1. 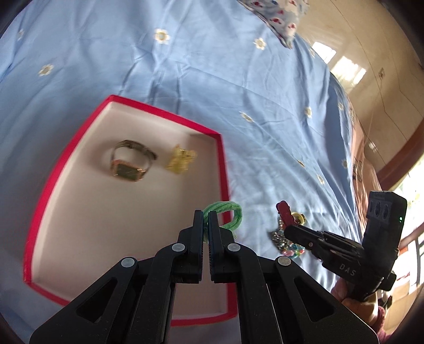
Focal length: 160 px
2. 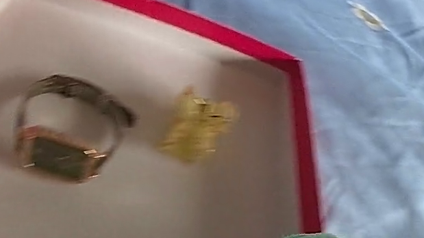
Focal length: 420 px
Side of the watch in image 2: left.
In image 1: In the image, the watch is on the left.
